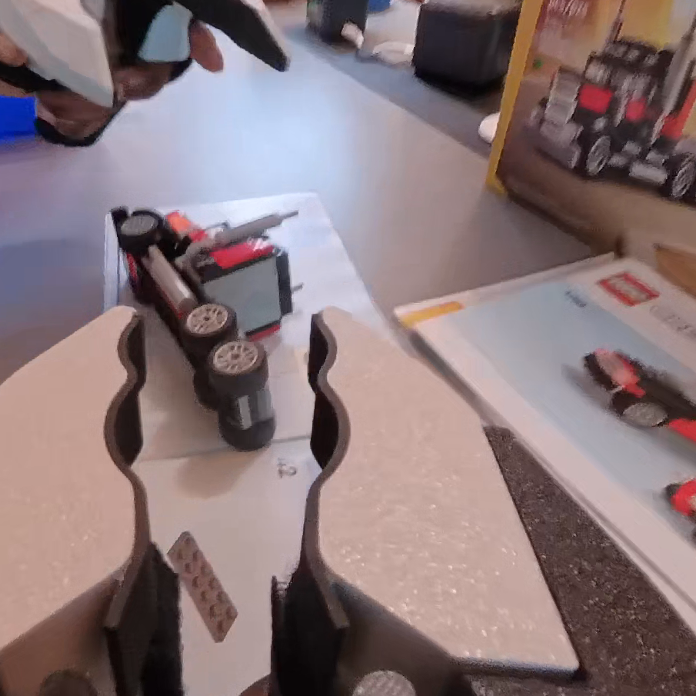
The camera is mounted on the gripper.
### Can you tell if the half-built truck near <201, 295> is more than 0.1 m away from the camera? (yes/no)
Yes

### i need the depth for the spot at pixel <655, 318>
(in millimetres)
302 mm

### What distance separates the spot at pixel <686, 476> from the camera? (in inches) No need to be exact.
9 in

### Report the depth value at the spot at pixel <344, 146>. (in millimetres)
442 mm

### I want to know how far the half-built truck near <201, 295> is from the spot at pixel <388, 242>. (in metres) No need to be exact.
0.14 m

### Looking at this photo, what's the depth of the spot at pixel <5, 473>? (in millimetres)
77 mm

